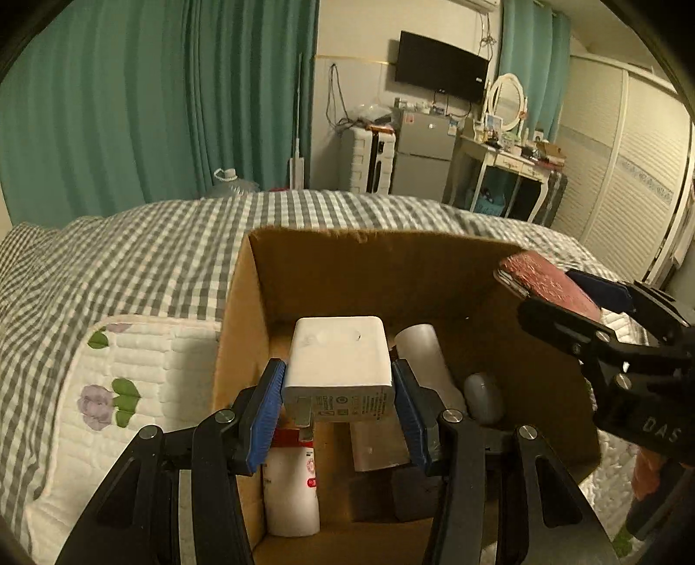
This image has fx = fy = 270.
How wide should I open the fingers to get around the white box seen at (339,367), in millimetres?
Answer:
45 millimetres
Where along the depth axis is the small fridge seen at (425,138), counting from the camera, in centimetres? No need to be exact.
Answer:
141 centimetres
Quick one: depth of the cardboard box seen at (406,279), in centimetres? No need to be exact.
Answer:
21 centimetres
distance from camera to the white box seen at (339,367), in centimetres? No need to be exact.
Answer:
11 centimetres
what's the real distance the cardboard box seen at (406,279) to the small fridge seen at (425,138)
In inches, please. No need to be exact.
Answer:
65 inches
